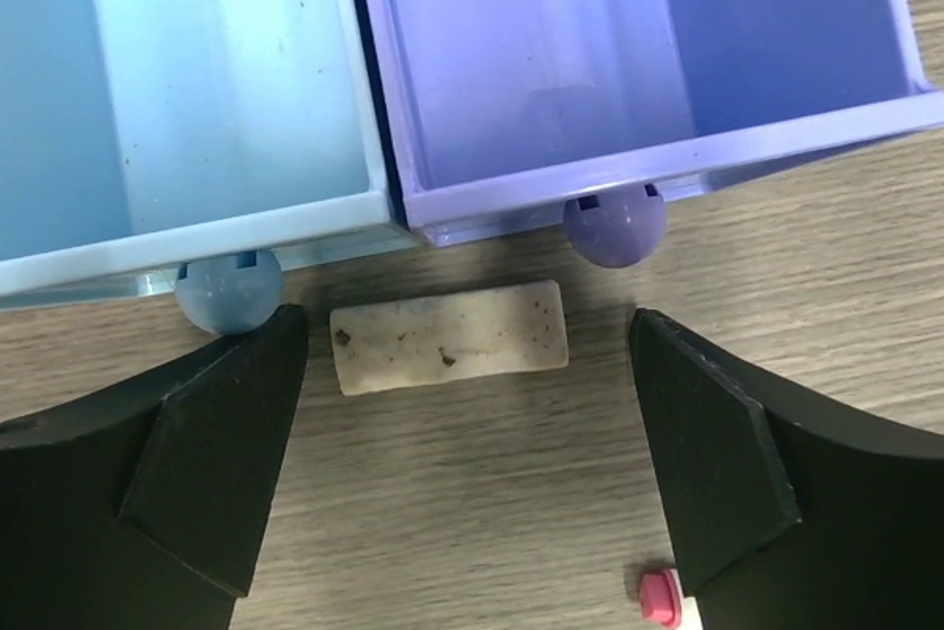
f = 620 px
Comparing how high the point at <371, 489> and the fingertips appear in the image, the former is lower.
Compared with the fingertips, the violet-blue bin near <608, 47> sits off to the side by 3.6 cm to the right.
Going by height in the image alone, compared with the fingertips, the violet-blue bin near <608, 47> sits higher.
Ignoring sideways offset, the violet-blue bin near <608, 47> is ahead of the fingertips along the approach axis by 5.8 cm.
